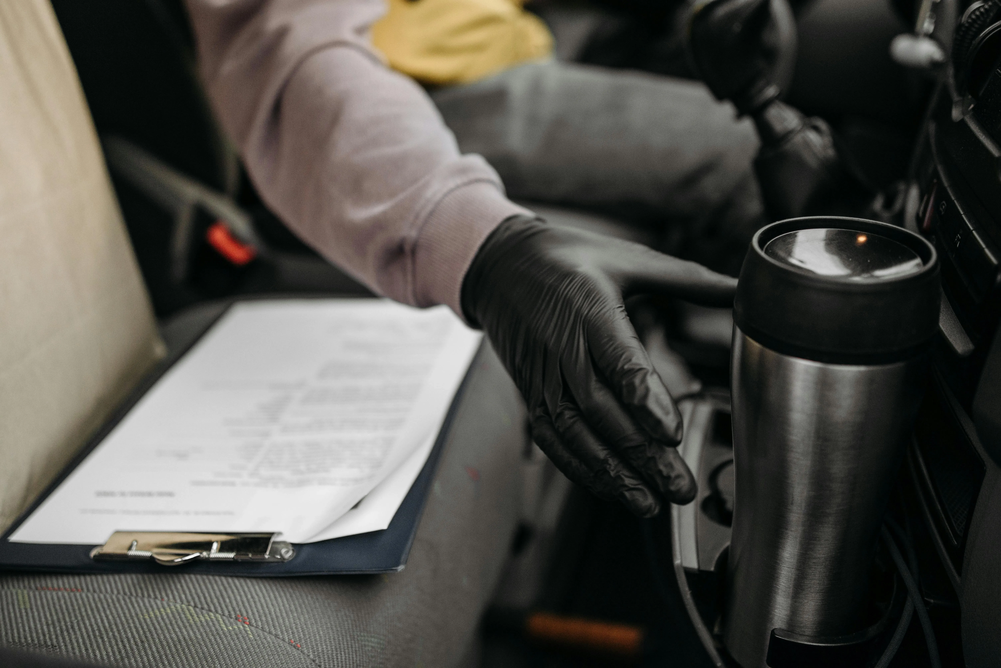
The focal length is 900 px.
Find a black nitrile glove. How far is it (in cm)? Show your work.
Location: (588, 351)
Endpoints: (522, 216), (657, 510)
Span in the image = √((657 - 522)² + (510 - 216)²) = 324 px
Physical span ≈ 16.1 cm
Depth = focal length · physical span / span in the image = 900 · 16.1 / 324 = 44.7 cm
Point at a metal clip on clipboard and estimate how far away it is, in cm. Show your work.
Location: (192, 547)
Endpoints: (90, 551), (294, 551)
Span in the image = 294 - 90 = 204 px
Physical span ≈ 10.4 cm
Depth = focal length · physical span / span in the image = 900 · 10.4 / 204 = 45.9 cm
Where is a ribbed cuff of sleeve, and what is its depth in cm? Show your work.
Location: (455, 241)
Endpoints: (417, 305), (491, 183)
Span in the image = √((491 - 417)² + (305 - 183)²) = 143 px
Physical span ≈ 8.6 cm
Depth = focal length · physical span / span in the image = 900 · 8.6 / 143 = 54.1 cm
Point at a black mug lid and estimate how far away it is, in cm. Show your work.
Location: (840, 291)
Endpoints: (738, 283), (938, 297)
Span in the image = √((938 - 738)² + (297 - 283)²) = 200 px
Physical span ≈ 7.6 cm
Depth = focal length · physical span / span in the image = 900 · 7.6 / 200 = 34.2 cm
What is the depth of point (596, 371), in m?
0.431
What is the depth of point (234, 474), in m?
0.521
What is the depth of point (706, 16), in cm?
56.6
